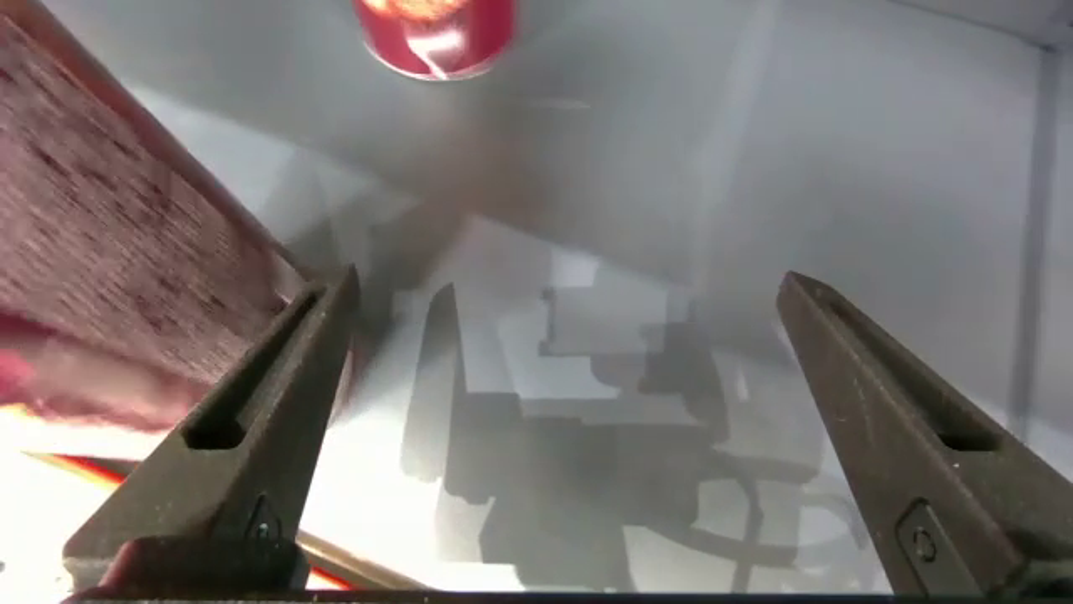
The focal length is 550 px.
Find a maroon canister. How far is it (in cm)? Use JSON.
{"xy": [438, 39], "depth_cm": 21.1}
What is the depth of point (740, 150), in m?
0.221
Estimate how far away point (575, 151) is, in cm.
21.8
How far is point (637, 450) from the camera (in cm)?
17.6
